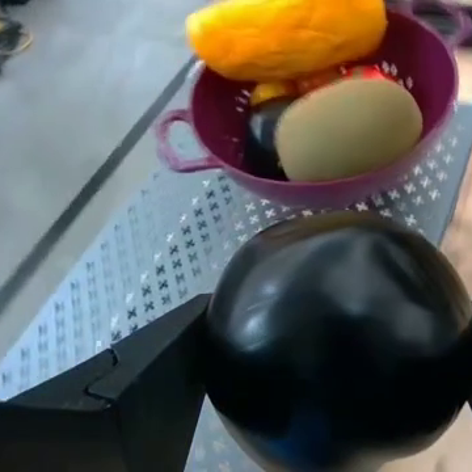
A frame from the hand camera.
[INFO] nearest to gripper (the near-black ball seen at (336, 334) | the purple bowl seen at (285, 193)): near-black ball
